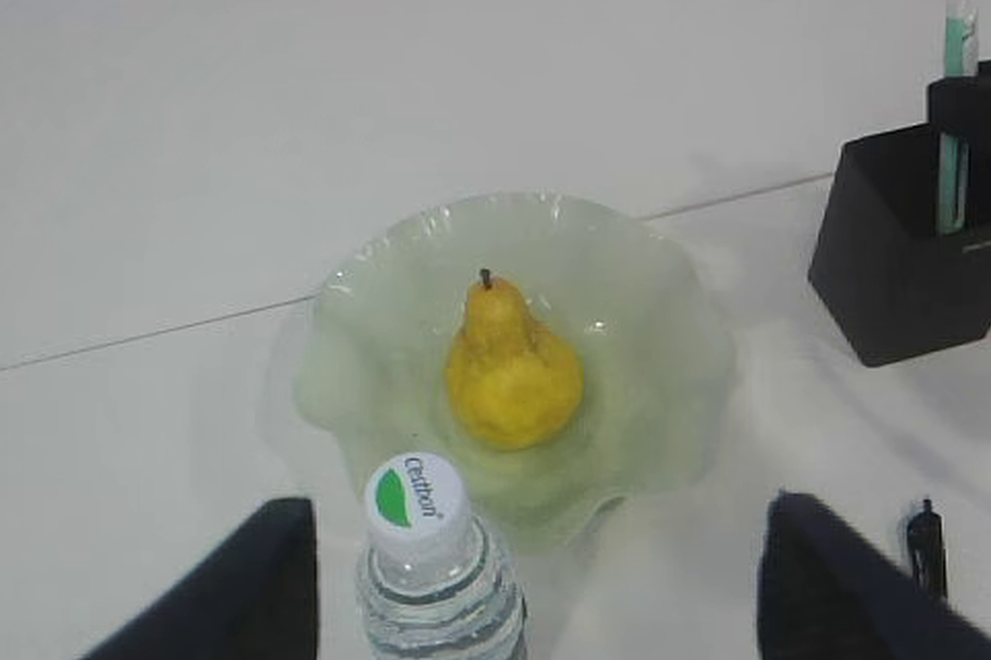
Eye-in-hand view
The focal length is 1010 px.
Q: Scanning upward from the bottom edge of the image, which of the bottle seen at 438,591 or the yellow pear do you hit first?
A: the bottle
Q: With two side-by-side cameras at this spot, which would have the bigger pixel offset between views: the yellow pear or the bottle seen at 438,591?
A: the bottle
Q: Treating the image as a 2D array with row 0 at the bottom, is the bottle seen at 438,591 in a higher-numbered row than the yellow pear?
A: no
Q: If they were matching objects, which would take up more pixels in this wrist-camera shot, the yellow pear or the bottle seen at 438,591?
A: the bottle
